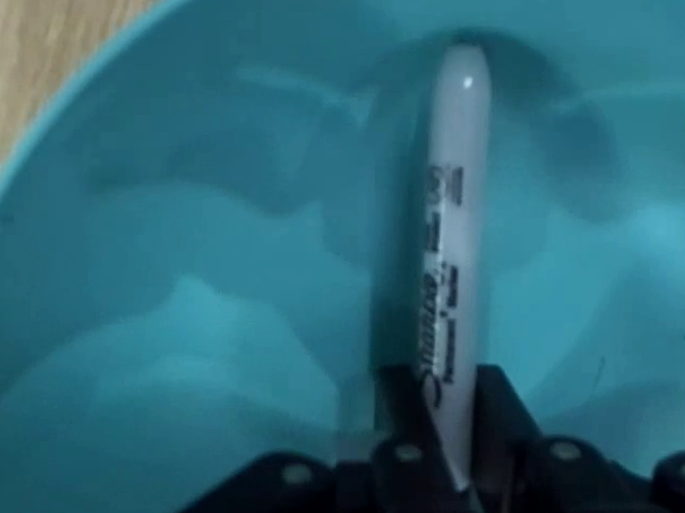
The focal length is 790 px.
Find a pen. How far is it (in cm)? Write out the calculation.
Location: (457, 148)
Edge pixels: (422, 265), (477, 268)
Span in pixels = sqrt((477 - 422)^2 + (268 - 265)^2) = 55 px
Real span ≈ 1.0 cm
Depth = focal length * real span / span in pixels = 790 * 1.0 / 55 = 14.4 cm
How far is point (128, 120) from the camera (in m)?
0.11
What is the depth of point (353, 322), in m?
0.17
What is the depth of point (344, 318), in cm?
16.9
